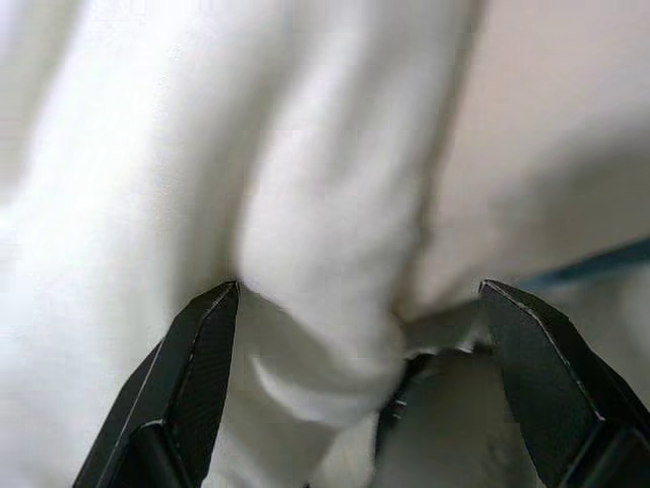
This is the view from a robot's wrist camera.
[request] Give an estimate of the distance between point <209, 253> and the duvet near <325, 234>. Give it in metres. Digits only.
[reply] 0.027
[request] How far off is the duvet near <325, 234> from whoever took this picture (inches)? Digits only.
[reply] 3.6
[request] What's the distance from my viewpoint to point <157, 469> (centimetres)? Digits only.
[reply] 6.9
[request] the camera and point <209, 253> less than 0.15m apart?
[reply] Yes
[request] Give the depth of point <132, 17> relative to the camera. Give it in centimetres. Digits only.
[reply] 8.1
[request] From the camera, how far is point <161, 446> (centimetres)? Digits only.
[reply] 6.7
